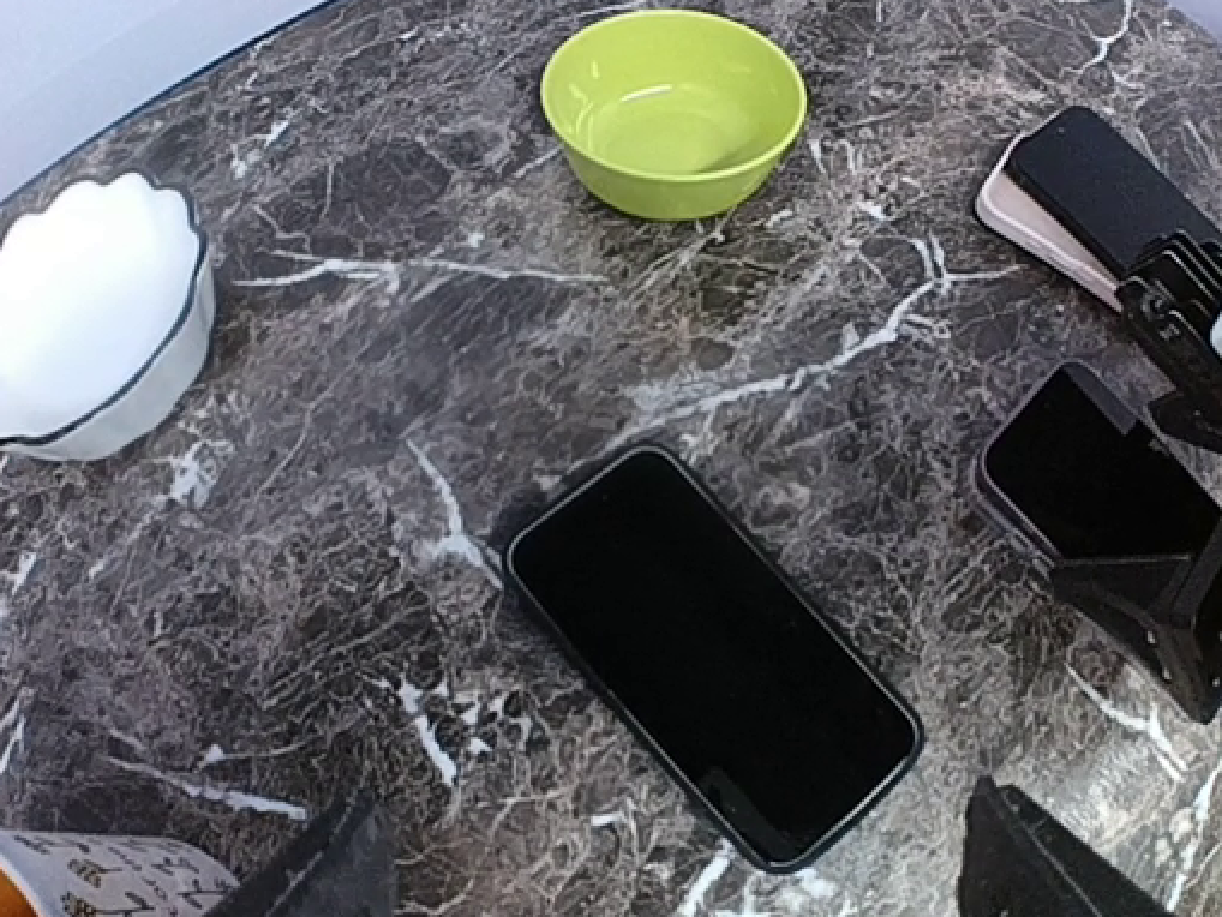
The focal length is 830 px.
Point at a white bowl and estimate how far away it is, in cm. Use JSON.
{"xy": [80, 310], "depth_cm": 31.8}
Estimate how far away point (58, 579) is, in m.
0.271
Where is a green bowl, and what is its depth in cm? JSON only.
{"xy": [675, 114], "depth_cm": 37.4}
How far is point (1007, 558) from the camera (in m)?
0.296
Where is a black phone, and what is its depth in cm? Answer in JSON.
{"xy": [711, 651], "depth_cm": 26.7}
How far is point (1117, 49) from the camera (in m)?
0.460
